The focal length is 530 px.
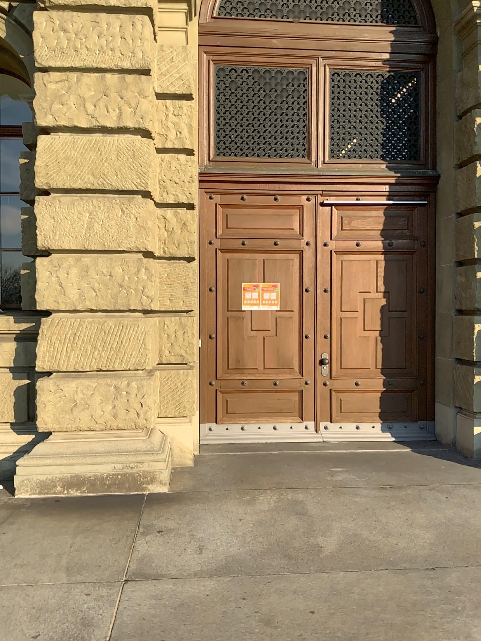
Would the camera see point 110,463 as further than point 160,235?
No

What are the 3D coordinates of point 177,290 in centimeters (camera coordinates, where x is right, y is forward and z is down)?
(-57, 489, -21)

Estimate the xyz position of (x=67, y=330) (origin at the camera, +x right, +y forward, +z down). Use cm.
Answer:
(-143, 443, 14)

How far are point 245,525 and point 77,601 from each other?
49.0 inches

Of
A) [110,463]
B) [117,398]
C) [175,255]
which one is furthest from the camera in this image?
[175,255]

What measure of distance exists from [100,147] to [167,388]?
2147 millimetres

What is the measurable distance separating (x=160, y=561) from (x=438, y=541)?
1.78 metres

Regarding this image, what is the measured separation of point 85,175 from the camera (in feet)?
14.6

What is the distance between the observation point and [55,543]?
3398mm

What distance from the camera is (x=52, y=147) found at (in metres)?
4.44

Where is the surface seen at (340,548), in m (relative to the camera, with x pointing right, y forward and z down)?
(0.63, 3.30, 1.46)

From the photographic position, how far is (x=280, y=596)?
2773 mm

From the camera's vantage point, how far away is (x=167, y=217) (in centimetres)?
493

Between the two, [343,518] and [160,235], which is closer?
[343,518]

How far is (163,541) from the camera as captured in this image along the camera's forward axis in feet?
11.2

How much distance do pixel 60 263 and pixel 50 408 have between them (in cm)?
122

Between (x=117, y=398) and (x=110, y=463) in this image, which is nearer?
(x=110, y=463)

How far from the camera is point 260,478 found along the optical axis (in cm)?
469

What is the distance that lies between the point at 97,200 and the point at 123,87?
99cm

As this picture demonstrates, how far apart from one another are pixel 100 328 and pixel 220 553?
6.92 feet

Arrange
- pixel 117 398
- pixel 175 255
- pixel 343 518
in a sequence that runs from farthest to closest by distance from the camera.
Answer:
pixel 175 255 > pixel 117 398 > pixel 343 518

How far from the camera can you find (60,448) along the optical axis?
433 cm

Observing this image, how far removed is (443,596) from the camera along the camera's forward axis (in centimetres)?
281
